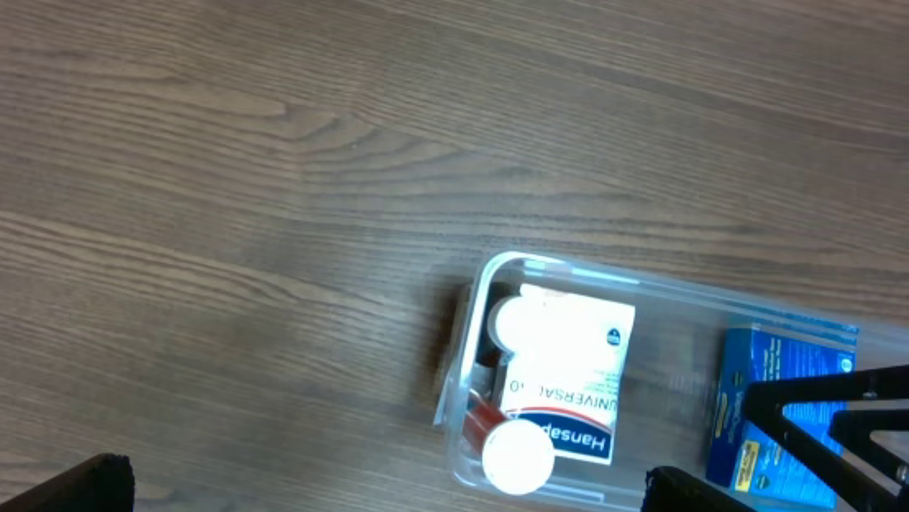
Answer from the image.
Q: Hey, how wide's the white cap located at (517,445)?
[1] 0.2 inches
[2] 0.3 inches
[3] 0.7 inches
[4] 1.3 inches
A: 4
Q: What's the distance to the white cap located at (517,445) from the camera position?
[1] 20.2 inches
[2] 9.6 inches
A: 2
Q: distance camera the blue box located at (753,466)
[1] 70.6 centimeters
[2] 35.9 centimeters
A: 2
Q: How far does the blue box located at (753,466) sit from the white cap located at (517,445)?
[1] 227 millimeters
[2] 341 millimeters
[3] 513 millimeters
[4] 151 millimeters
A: 1
